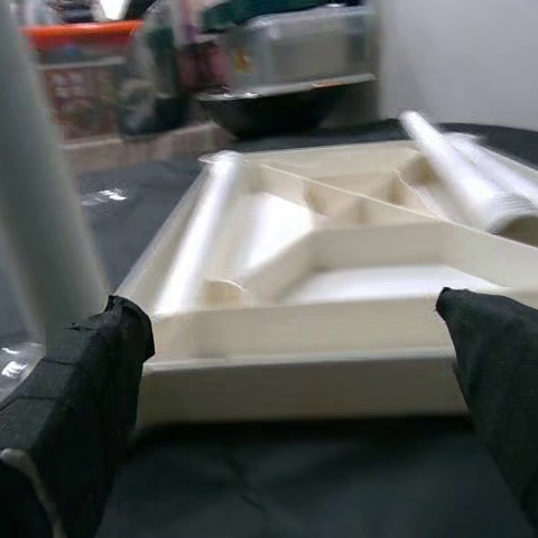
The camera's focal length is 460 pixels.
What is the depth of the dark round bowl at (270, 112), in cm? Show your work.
Actual span ≈ 23.8 cm
Edges: (209, 116), (331, 110)
Span in the image = √((331 - 209)² + (116 - 110)²) = 122 px
Distance = focal length × actual span / span in the image = 460 × 23.8 / 122 = 89.7 cm
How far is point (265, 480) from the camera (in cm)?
17.9
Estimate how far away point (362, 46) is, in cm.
87.2
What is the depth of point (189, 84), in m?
1.02
